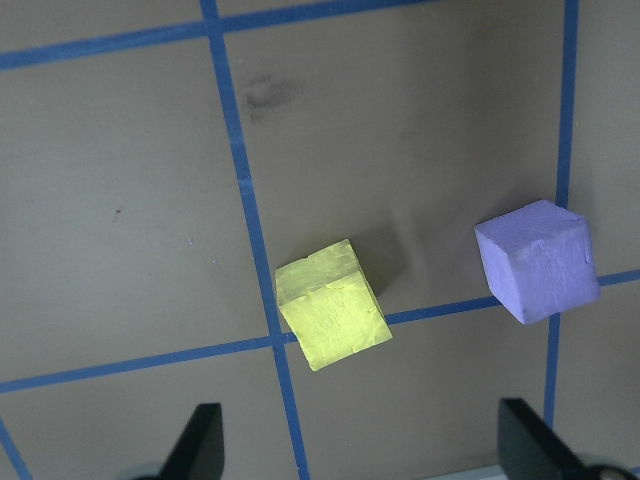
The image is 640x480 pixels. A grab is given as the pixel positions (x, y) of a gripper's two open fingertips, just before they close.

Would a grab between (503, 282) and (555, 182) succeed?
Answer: No

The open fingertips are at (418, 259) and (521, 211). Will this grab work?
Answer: No

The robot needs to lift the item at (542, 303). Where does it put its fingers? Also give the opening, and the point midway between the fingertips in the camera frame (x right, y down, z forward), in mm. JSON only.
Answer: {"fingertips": [[476, 258], [580, 209]], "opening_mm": 81, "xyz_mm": [148, -4, 334]}

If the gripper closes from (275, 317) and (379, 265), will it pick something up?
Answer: Yes

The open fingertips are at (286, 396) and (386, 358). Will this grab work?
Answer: No

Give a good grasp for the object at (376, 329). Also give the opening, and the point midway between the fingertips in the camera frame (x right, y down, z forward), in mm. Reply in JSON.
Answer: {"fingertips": [[281, 322], [382, 278]], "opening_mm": 81, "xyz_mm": [6, 45, 338]}

